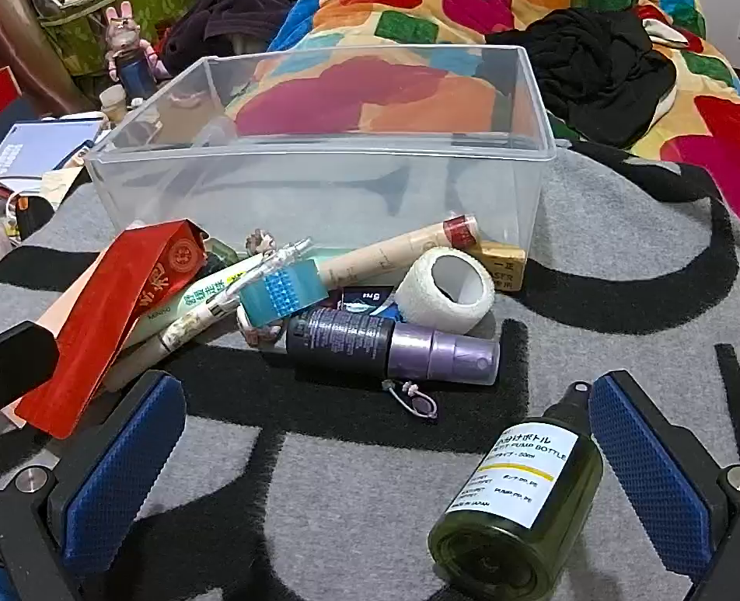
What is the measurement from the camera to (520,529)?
0.114 metres

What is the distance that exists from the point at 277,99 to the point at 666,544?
0.380 m

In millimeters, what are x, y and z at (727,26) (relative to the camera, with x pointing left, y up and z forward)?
(-1416, 1031, 1260)

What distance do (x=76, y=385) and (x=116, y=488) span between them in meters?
0.130

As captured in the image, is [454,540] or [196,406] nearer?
[454,540]

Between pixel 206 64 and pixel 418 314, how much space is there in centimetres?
28.4

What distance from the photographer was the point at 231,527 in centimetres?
16.5

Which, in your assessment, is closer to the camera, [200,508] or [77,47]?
[200,508]

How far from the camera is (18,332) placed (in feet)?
0.353

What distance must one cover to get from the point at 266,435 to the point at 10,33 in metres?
1.961

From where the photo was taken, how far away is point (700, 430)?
168 millimetres

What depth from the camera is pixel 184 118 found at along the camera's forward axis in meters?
0.326

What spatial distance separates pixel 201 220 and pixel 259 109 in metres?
0.152

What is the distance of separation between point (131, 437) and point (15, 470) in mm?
171

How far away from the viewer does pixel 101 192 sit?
257 mm

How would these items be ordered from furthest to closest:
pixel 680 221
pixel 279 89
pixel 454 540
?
pixel 279 89 > pixel 680 221 > pixel 454 540

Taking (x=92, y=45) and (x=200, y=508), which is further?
(x=92, y=45)

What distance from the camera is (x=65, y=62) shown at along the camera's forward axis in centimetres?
151.0

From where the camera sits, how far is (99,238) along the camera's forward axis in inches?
11.98

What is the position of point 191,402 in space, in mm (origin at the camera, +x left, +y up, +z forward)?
(82, -49, 208)

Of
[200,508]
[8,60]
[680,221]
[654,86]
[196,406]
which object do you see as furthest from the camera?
[8,60]

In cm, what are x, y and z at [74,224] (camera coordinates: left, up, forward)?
(22.5, 5.1, 31.1)

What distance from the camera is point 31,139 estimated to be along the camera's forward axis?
773 mm
